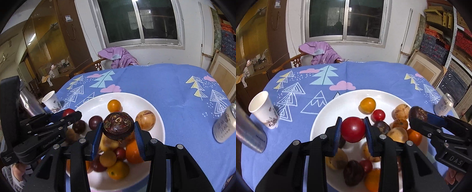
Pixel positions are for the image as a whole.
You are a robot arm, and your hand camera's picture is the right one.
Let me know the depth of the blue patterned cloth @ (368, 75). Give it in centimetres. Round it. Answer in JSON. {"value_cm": 37}
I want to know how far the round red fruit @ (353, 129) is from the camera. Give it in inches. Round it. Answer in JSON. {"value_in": 4}
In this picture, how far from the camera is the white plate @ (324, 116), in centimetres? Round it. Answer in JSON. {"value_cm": 19}
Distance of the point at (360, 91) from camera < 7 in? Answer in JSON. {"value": false}
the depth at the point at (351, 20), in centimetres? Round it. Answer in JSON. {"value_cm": 92}
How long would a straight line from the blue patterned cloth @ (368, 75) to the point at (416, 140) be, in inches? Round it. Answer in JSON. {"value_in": 12}
